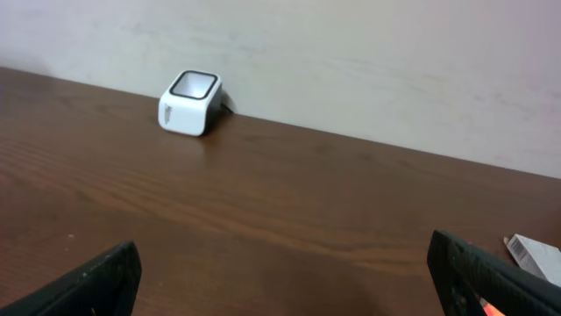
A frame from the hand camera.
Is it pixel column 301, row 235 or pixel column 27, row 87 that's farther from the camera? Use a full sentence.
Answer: Between pixel column 301, row 235 and pixel column 27, row 87, the greater distance from the camera belongs to pixel column 27, row 87.
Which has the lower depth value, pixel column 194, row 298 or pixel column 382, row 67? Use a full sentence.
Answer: When pixel column 194, row 298 and pixel column 382, row 67 are compared by distance to the camera, the closer is pixel column 194, row 298.
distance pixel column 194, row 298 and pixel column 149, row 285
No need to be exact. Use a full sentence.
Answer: The distance of pixel column 194, row 298 from pixel column 149, row 285 is about 4 cm.
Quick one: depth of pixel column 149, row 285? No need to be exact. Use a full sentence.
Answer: The depth of pixel column 149, row 285 is 26 cm.
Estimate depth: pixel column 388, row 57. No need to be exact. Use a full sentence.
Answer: Relative to the camera, pixel column 388, row 57 sits at a depth of 51 cm.
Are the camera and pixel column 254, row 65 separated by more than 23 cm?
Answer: Yep
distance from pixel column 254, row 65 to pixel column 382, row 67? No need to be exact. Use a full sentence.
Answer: Between pixel column 254, row 65 and pixel column 382, row 67, the distance is 24 cm.
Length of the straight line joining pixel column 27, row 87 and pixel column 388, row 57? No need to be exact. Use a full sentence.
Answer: In the real scene, pixel column 27, row 87 and pixel column 388, row 57 are separated by 73 cm, point to point.
